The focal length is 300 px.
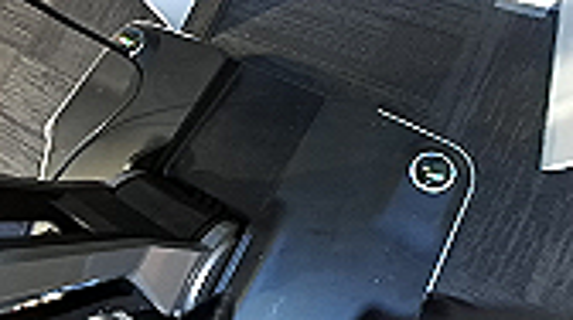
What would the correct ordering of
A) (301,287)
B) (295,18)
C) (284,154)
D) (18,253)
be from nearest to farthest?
(18,253)
(301,287)
(284,154)
(295,18)

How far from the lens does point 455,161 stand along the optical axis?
39.7 centimetres

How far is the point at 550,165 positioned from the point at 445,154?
36.5 cm

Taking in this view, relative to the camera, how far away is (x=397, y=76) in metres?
0.698

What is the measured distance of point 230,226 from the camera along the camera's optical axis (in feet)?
1.236

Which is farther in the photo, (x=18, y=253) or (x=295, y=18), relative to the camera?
(x=295, y=18)

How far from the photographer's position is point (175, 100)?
1.628 feet

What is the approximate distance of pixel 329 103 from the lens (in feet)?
1.504

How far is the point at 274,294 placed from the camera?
1.272 feet

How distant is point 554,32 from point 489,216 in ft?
1.389

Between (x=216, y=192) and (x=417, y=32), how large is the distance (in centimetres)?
60.7

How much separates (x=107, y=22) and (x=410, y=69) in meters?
0.869

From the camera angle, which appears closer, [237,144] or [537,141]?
[237,144]

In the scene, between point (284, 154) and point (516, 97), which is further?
point (516, 97)

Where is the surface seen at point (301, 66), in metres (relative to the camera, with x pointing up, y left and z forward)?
(0.246, -0.060, 0.756)

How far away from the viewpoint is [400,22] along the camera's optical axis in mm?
717

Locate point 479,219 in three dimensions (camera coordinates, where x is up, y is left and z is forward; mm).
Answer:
(-116, -409, 602)

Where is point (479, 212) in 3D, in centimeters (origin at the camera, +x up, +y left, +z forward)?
(-10.2, -41.1, 60.6)

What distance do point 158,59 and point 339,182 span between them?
1.247 ft

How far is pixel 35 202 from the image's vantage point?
269 millimetres

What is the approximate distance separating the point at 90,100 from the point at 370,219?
50.6cm

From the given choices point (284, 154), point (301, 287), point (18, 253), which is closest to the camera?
point (18, 253)

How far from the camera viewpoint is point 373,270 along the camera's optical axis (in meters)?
0.380
